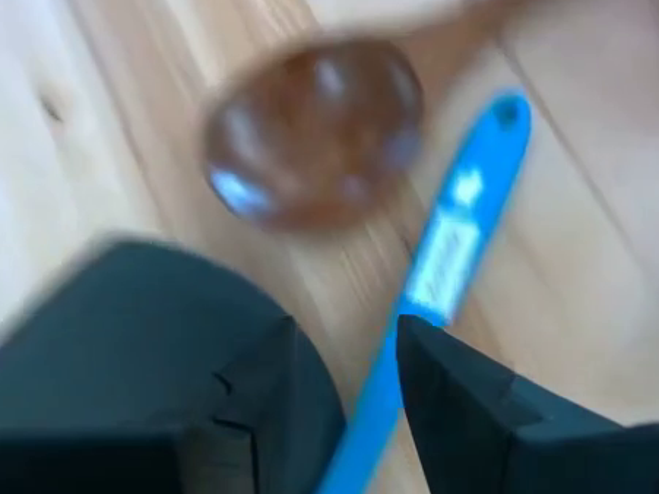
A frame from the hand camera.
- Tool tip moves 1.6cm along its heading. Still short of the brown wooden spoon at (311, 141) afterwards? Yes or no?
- yes
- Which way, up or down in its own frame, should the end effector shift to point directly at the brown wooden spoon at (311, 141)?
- up
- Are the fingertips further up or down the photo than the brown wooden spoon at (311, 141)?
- down
